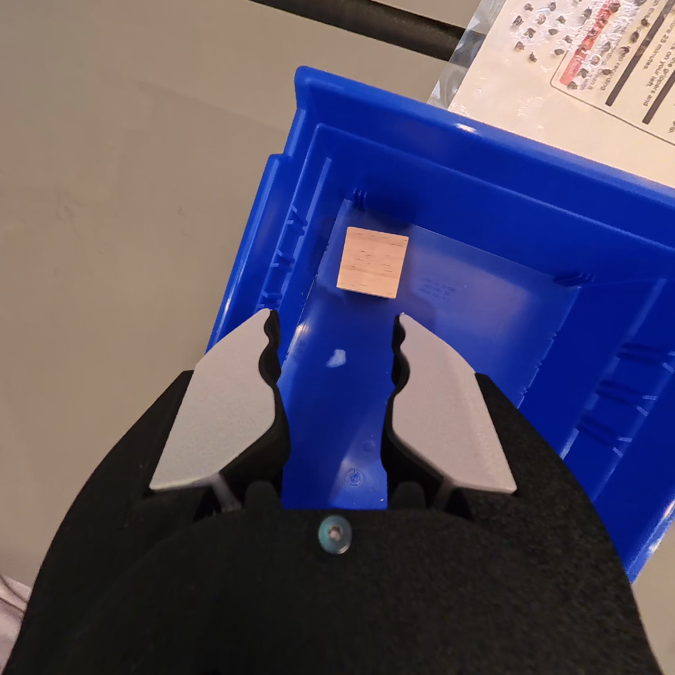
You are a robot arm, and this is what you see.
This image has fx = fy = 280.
- please estimate depth for the pale tabletop at (128, 182)
Reply in plain English.
- 23.2 centimetres, roughly.
- What's the z-distance of point (164, 546) from the camera? Reply in plain English.
- I'd say 4.7 centimetres.
- In the actual world, the pale tabletop at (128, 182) is how far from point (37, 537)? Reply in plain English.
- Estimated: 36.2 centimetres.
